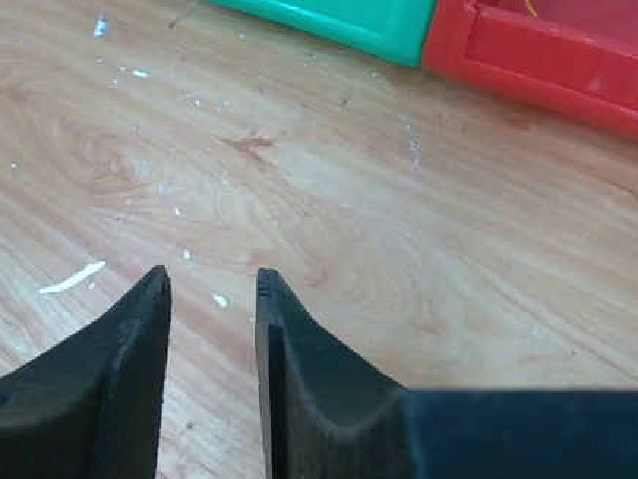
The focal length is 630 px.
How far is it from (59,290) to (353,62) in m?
0.169

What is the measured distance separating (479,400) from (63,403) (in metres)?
0.050

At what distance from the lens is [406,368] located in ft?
0.793

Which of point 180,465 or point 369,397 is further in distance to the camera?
point 180,465

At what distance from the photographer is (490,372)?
0.237 meters

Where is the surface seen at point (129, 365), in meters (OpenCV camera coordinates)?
(-0.027, 0.018, 0.087)

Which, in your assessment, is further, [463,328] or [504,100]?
[504,100]

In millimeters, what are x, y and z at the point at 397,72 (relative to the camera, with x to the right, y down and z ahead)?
(34, -74, 280)

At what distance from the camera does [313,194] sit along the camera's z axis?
10.57 inches

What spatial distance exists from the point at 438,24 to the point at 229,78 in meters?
0.105

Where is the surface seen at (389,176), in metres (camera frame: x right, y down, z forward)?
(0.028, -0.026, 0.266)

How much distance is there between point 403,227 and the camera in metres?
0.258

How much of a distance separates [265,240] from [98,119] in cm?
11.0

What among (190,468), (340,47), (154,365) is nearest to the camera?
(154,365)

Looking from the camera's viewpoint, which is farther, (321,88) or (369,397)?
(321,88)

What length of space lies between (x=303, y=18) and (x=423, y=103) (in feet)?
0.206

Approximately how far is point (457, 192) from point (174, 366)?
0.439 ft

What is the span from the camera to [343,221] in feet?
0.862

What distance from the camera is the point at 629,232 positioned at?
245 mm

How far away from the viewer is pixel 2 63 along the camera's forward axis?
32.1cm

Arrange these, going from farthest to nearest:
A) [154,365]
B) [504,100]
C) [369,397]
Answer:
[504,100]
[154,365]
[369,397]

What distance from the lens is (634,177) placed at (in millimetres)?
251

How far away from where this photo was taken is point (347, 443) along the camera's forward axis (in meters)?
0.045
